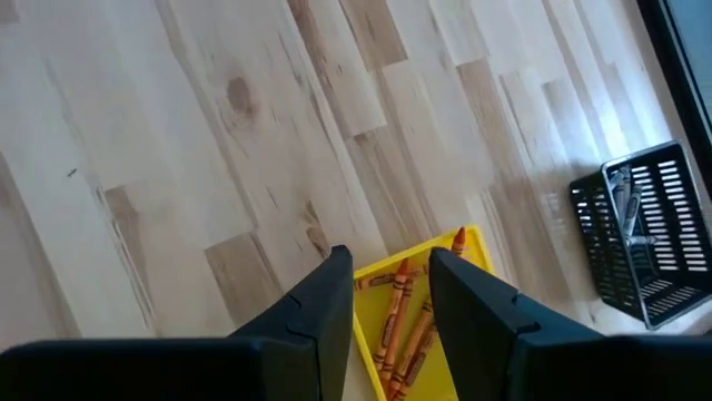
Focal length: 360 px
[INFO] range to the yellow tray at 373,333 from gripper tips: 203 mm
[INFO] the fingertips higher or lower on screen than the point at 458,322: higher
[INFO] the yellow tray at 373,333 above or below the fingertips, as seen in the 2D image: below
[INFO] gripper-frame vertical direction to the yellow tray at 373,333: down
